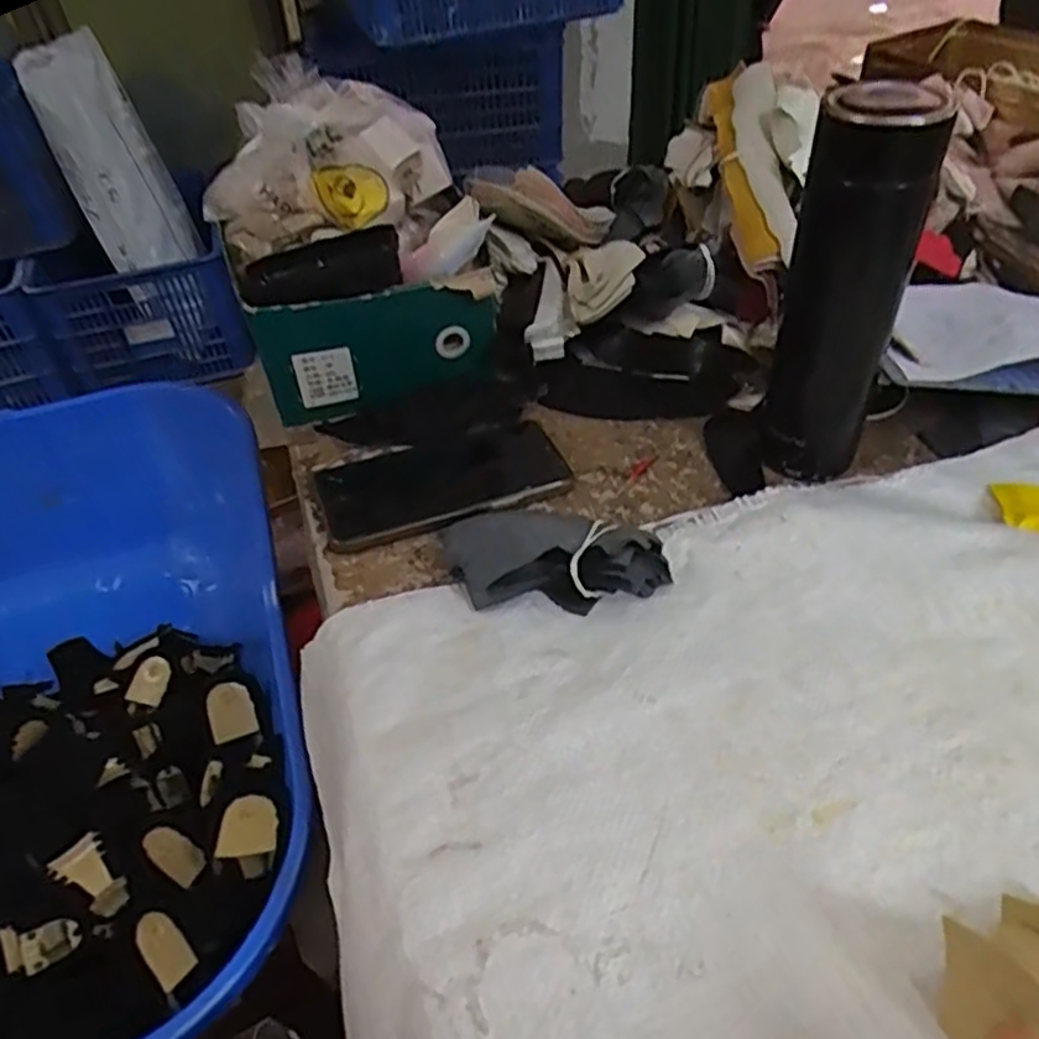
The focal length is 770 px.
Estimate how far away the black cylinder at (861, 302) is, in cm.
45.6
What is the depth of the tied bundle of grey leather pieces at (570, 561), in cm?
44.5
